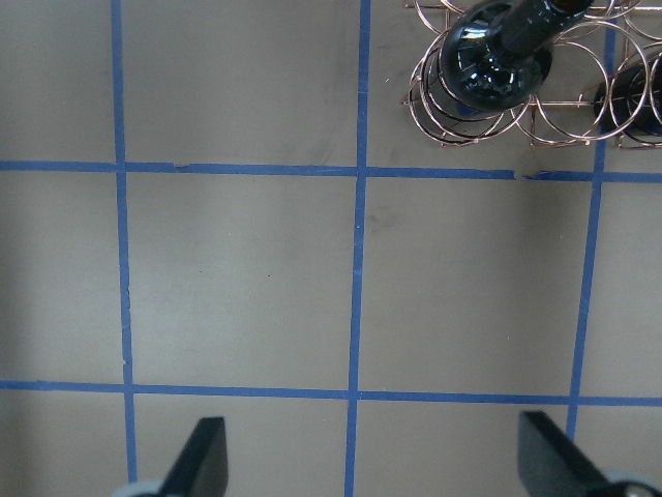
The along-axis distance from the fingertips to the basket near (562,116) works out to 0.325 m.
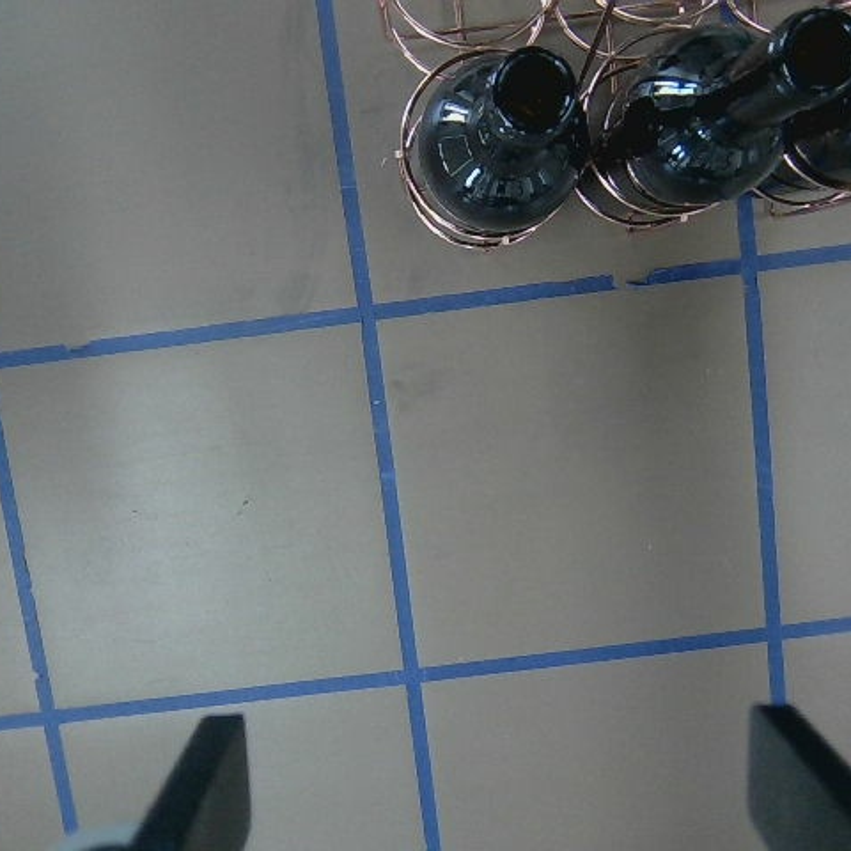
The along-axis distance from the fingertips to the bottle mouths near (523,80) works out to 0.144 m.
